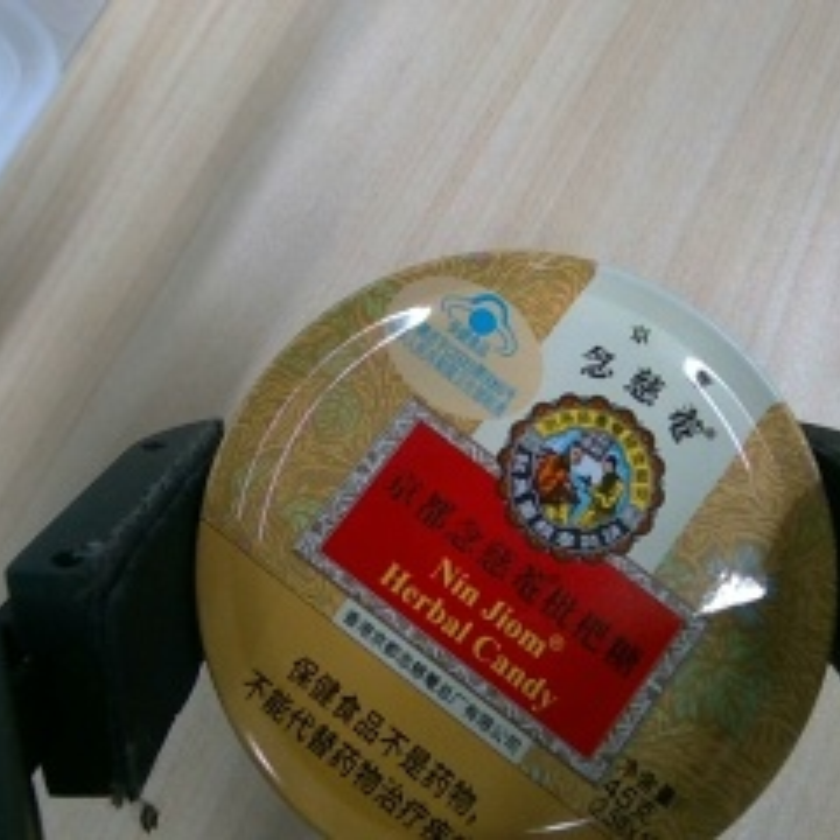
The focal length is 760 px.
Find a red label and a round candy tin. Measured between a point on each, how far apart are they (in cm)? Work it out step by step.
Red label: at (551, 621), depth ≈ 7.9 cm
Round candy tin: at (519, 561), depth ≈ 7.9 cm
Offset in the image plane ≈ 0.7 cm
Depth offset = 7.9 − 7.9 = 0.0 cm
Total distance = √(offset in the image plane² + depth offset²) = √(0.7² + 0.0²) = 0.7 cm
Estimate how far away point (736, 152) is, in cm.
15.0
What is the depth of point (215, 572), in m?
0.081
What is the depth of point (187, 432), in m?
0.093
